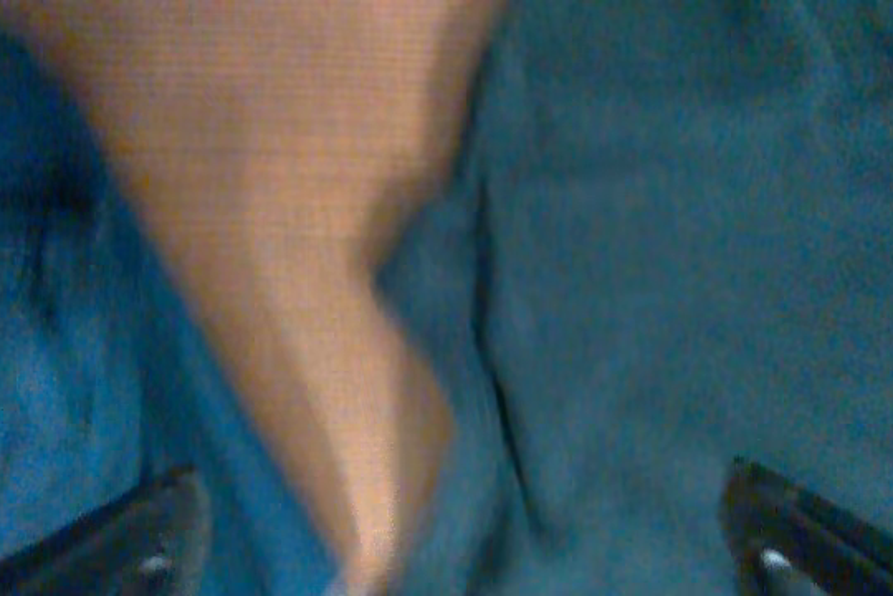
With respect to the gripper tips, the lateral displacement of the navy garment located at (86, 403) is four inches left.
